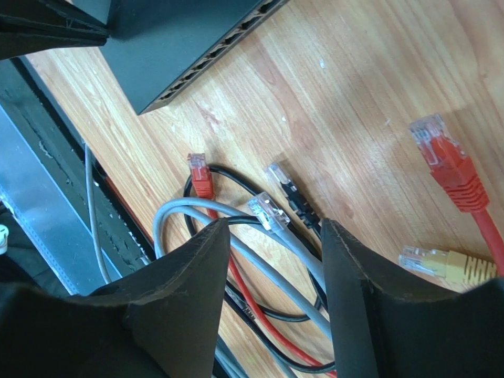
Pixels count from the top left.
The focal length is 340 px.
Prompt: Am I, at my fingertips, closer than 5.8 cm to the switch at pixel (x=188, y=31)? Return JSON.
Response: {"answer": false}

